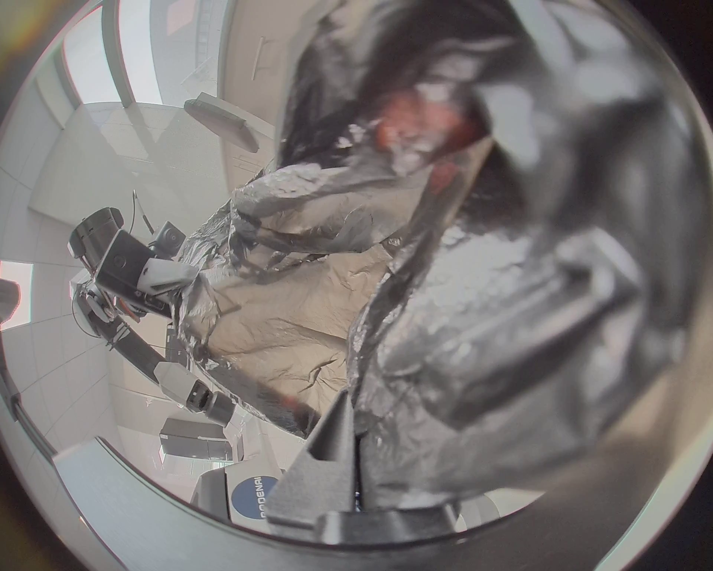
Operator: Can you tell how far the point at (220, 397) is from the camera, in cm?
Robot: 37.3 centimeters
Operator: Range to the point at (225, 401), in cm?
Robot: 37.9 centimeters
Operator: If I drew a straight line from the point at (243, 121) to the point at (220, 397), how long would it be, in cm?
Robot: 66.9 centimeters
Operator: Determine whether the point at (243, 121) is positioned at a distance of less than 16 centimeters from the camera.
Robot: no
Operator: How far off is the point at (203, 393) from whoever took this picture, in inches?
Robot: 14.2 inches
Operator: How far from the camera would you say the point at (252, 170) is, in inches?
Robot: 33.7 inches
